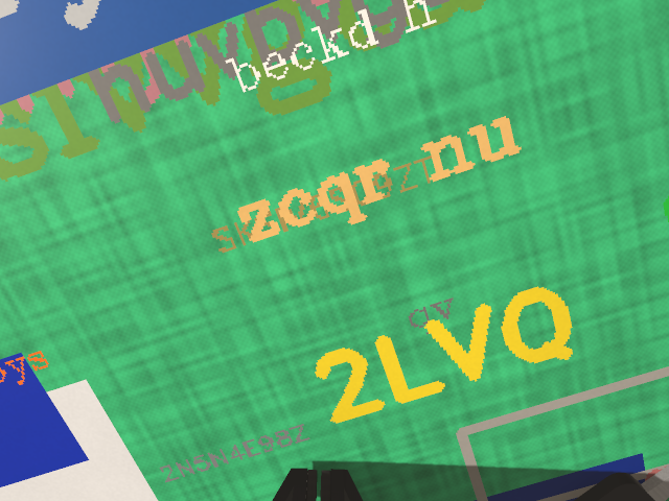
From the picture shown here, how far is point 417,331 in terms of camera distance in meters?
0.107

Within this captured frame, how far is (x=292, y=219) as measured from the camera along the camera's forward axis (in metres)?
0.098

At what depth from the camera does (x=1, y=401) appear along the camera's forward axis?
0.361ft

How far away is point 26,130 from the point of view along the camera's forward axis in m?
0.092

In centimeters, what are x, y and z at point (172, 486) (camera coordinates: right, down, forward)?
(-3.7, 5.5, 11.9)

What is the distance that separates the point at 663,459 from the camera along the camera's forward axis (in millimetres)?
120

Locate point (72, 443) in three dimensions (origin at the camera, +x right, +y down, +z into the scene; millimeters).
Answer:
(-58, 43, 114)

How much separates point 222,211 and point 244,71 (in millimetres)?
26

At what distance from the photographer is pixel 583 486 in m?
0.122

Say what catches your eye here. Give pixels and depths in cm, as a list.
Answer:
- key (629, 488): 11.8 cm

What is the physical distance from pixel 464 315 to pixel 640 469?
6.1cm

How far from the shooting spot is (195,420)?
4.45 inches

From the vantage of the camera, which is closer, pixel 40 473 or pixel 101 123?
pixel 101 123

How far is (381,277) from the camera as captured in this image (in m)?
0.103

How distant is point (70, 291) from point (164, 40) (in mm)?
52
